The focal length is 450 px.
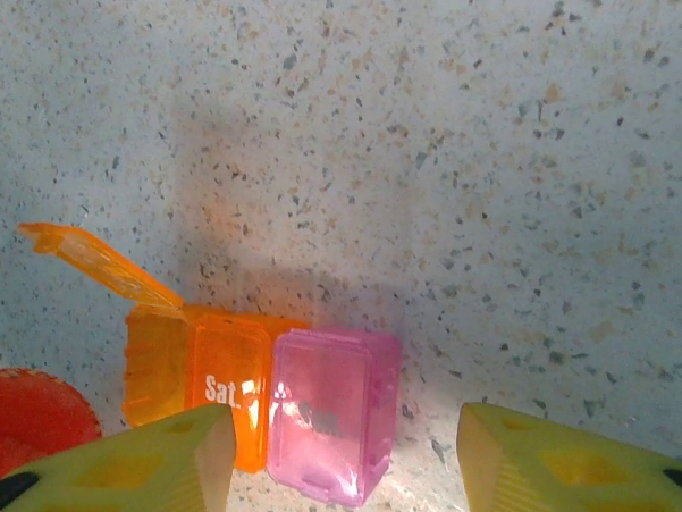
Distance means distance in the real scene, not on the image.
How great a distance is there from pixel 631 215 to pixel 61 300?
210mm

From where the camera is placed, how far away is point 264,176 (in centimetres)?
14.2

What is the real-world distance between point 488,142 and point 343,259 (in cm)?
5.0

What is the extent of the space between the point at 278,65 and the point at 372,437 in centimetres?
11.3

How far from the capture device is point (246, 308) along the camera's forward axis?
0.145 m

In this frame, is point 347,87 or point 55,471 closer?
point 55,471

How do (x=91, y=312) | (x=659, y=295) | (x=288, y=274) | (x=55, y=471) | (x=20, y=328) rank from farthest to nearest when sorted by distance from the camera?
(x=20, y=328) → (x=91, y=312) → (x=288, y=274) → (x=659, y=295) → (x=55, y=471)

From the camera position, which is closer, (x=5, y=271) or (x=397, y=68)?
(x=397, y=68)

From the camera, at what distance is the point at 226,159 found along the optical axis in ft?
0.492

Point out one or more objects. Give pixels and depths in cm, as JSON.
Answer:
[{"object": "pill organizer", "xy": [229, 370], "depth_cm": 11.8}]

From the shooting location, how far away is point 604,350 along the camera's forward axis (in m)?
0.099

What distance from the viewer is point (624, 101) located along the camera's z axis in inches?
3.87

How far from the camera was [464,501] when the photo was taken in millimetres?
112

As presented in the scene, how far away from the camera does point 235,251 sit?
0.147m

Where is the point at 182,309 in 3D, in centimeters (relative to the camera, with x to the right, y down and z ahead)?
(-4.7, 1.6, 13.0)

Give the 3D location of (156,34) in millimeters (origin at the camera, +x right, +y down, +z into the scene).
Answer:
(-70, -83, 167)

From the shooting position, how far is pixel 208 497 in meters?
0.076

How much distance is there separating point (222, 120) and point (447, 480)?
0.426 feet
